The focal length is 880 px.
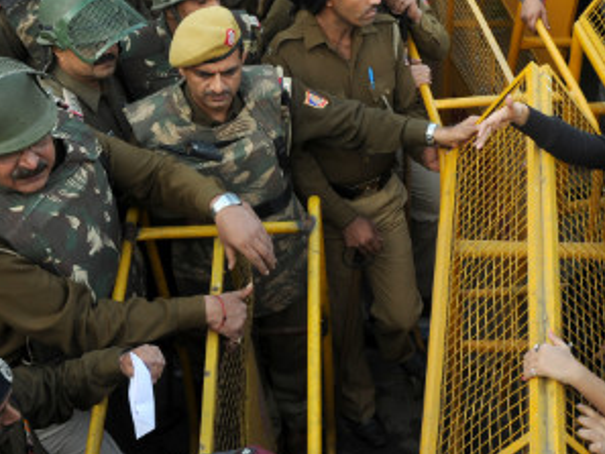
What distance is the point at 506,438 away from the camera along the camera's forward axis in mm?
2893

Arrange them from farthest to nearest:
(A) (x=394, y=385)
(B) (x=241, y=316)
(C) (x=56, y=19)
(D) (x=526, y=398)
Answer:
(A) (x=394, y=385) → (C) (x=56, y=19) → (B) (x=241, y=316) → (D) (x=526, y=398)

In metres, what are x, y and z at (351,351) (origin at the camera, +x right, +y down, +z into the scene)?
(0.26, 0.66, 4.73)

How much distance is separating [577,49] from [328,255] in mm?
1705

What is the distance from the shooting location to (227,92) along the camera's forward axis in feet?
11.9

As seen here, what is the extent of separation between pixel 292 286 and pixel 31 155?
1439 millimetres

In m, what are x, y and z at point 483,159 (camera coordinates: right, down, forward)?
(0.78, -0.29, 3.76)

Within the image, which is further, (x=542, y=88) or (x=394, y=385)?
(x=394, y=385)

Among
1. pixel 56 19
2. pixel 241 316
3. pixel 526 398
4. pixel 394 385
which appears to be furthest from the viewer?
pixel 394 385

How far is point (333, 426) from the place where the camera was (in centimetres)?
437

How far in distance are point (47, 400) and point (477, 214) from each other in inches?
69.9

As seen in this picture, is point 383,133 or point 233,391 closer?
point 233,391

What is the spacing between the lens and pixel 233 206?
3.47m

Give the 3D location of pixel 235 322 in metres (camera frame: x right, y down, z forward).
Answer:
(-0.23, 0.33, 3.20)

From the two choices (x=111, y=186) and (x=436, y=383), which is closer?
(x=436, y=383)

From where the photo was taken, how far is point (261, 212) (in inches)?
154

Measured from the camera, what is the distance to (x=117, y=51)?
405cm

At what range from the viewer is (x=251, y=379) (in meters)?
3.76

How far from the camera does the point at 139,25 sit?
12.9 feet

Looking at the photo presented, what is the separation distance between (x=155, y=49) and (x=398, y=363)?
2.10 meters

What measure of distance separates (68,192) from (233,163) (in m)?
0.73

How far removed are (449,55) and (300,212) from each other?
86.7 inches

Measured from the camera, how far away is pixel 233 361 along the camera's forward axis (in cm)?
347
